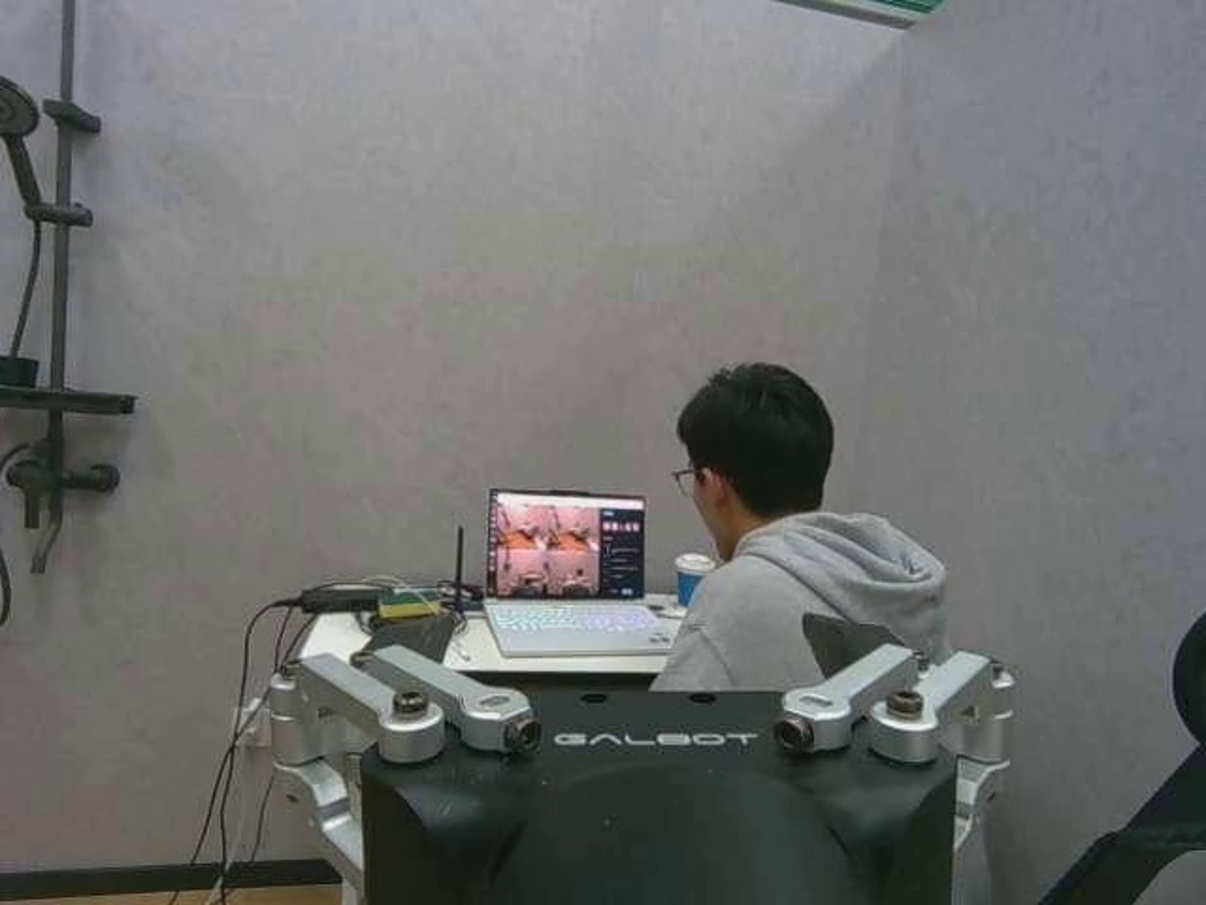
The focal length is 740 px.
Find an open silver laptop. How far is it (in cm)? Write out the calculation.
Location: (568, 575)
Edge pixels: (487, 574), (643, 574)
Apparent size = 643 - 487 = 156 px
Physical size: about 34.1 cm
Distance from the camera = focal length * physical size / apparent size = 740 * 34.1 / 156 = 161.8 cm
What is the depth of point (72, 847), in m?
1.638
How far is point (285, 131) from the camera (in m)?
1.565
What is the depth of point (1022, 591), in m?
1.338
